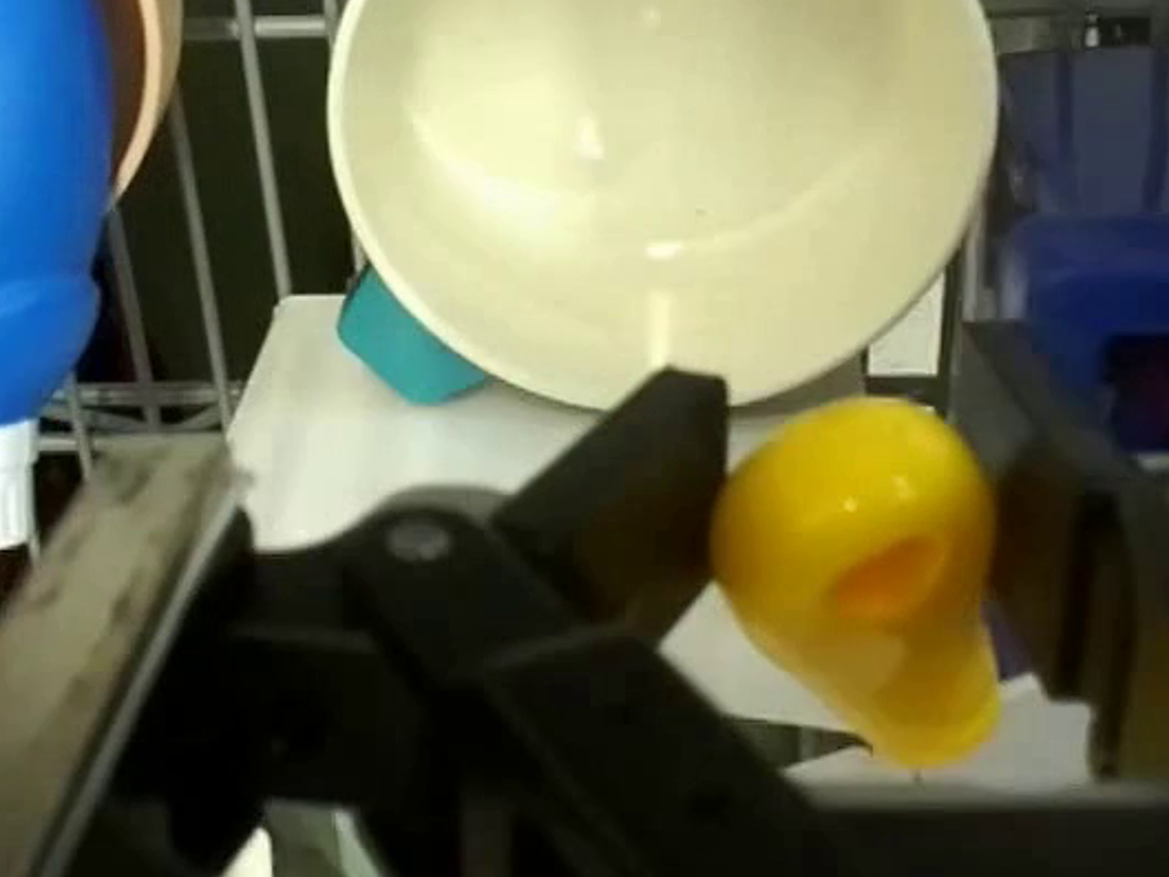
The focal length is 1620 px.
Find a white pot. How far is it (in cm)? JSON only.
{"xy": [668, 89], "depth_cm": 33.5}
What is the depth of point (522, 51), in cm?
33.0
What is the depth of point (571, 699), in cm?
9.9
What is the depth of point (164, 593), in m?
0.109
